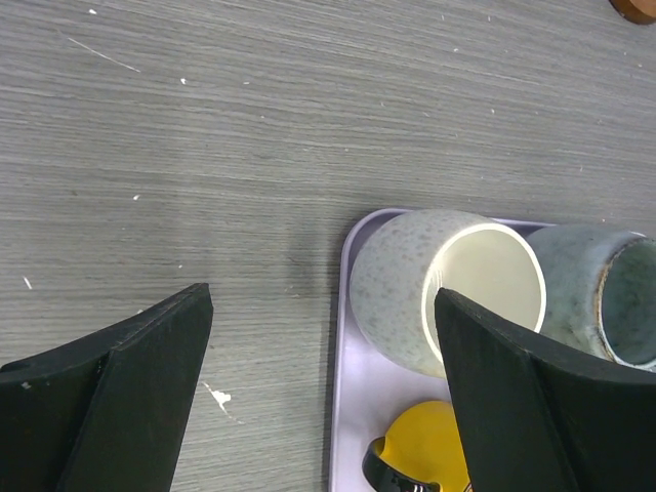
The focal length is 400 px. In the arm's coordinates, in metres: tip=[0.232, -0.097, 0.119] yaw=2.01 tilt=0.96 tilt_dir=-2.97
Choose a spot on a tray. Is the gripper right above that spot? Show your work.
Tray: pixel (374, 388)
Where the gripper would land: (263, 279)
Gap right in the image ≈ 0.077 m
Gap up in the image ≈ -0.075 m
Image right, in the arm's axes = (cos(yaw), sin(yaw)) = (cos(2.01), sin(2.01)) = (-0.425, 0.905)
Image up, in the arm's axes = (-sin(yaw), cos(yaw)) = (-0.905, -0.425)
Move = gap right × image right + gap up × image up = 0.077 × (-0.425, 0.905) + (-0.075) × (-0.905, -0.425) = (0.035, 0.102) m
Goal = tip + move = (0.232, -0.097) + (0.035, 0.102) = (0.267, 0.005) m
Length of the move = √(0.035² + 0.102²) = 0.108 m
Lined up (within 0.02 m)? 0.108 ≥ 0.02, so no
